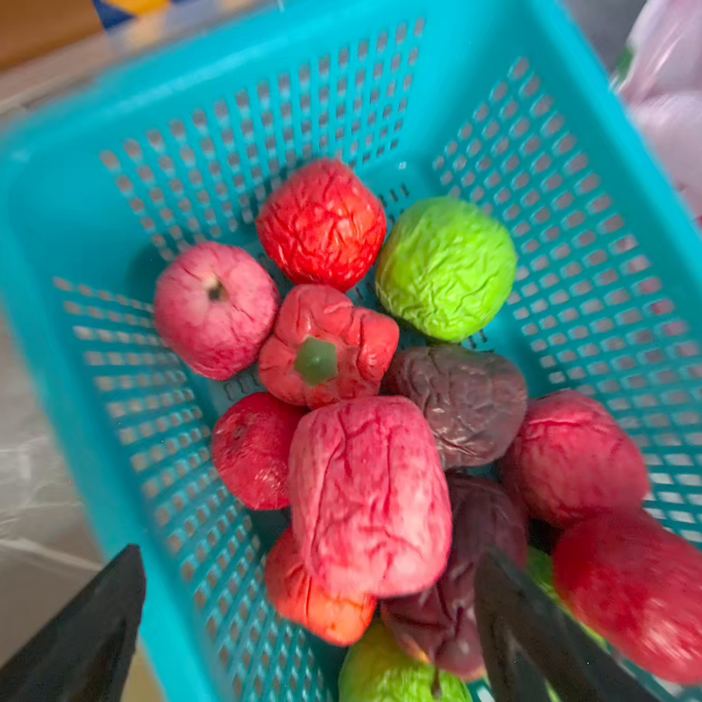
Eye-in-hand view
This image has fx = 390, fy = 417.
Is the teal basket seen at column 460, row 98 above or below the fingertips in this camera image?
above
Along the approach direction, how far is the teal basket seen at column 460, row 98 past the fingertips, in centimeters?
20.3 cm
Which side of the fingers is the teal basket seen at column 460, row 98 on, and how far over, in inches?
3.4 in to the right
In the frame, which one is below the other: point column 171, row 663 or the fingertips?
point column 171, row 663
